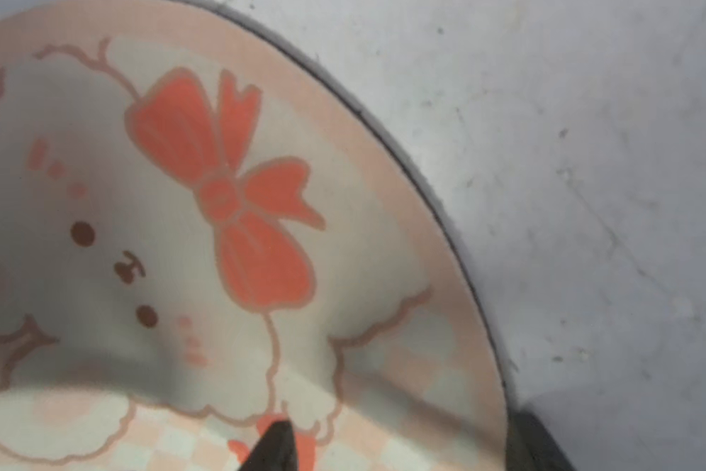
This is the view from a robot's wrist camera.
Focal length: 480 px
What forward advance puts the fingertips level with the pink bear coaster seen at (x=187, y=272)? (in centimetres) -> 2.4
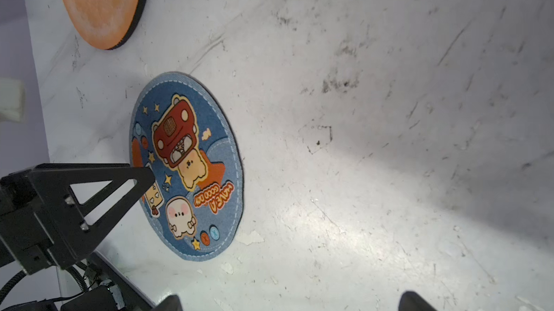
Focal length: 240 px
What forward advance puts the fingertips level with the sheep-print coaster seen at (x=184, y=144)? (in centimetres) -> 15.9
